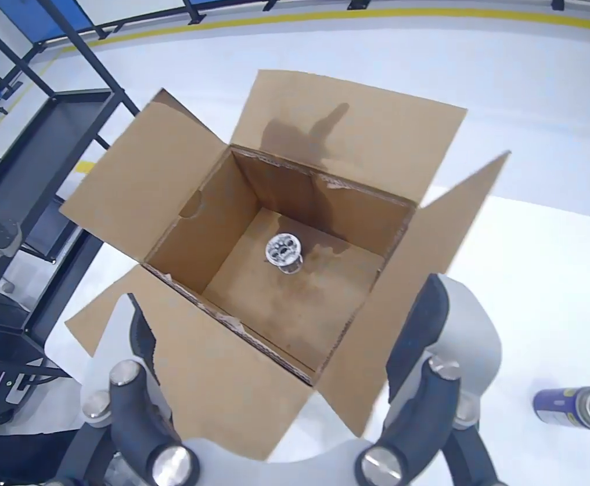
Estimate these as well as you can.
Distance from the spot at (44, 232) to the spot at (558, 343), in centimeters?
Looks like 203.1 centimeters.
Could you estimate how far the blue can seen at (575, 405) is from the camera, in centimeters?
Looks like 25.9 centimeters.
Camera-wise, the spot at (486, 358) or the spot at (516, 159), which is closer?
Pretty sure it's the spot at (486, 358).
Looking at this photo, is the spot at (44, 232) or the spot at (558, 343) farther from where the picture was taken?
It would be the spot at (44, 232).
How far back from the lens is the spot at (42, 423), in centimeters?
About 118.3 centimeters from the camera.
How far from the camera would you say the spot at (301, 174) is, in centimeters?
Estimated at 40.3 centimeters.
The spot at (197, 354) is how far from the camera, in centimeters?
The depth is 29.5 centimeters.
